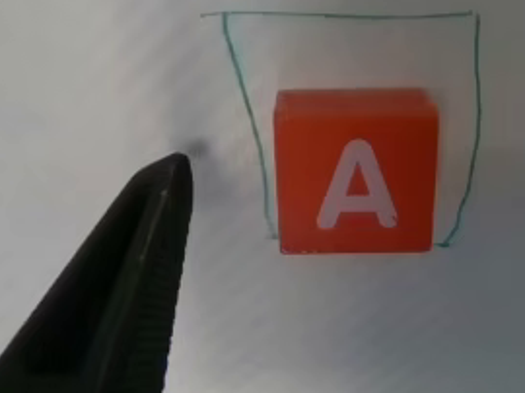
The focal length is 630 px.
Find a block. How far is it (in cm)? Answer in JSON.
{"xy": [356, 172], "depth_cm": 11.4}
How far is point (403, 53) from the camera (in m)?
0.121
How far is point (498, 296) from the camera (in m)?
0.144
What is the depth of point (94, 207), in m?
0.135
